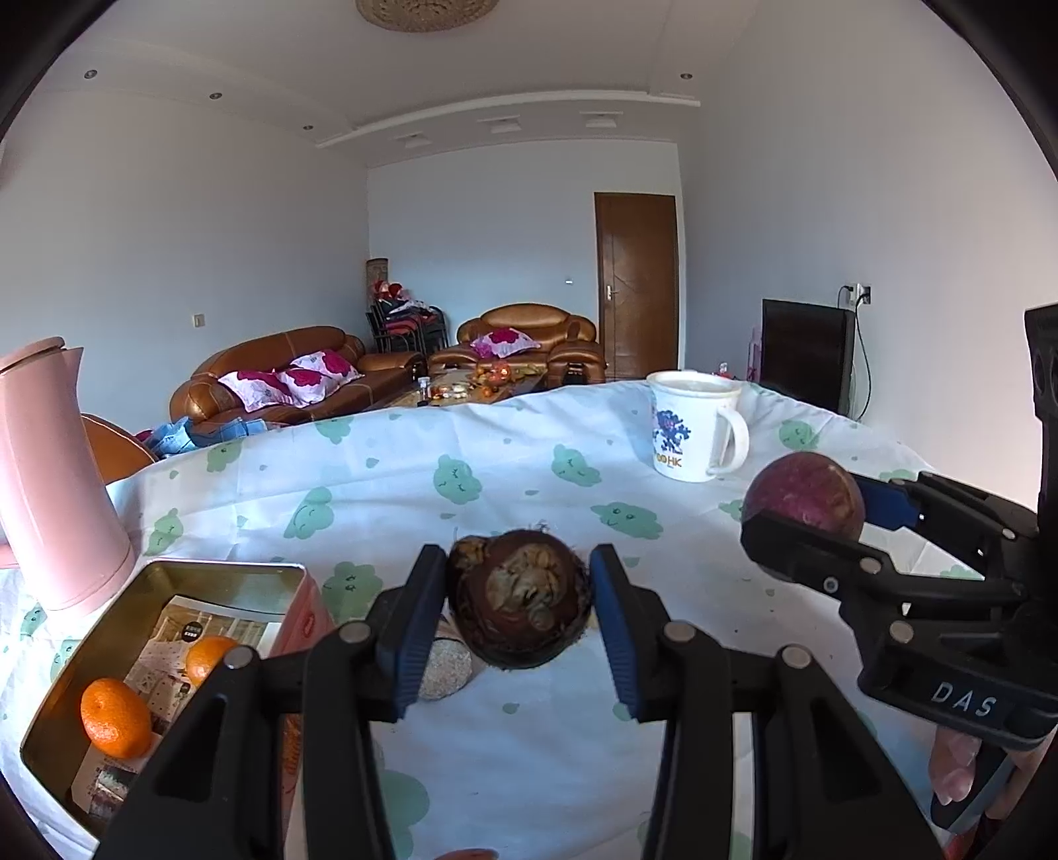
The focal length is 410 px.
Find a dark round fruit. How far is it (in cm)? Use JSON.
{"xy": [520, 589], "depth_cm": 10.2}
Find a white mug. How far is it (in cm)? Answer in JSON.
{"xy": [695, 407], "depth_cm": 34.4}
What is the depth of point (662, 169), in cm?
335.8
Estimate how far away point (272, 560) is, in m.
0.276
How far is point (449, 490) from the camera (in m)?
0.380
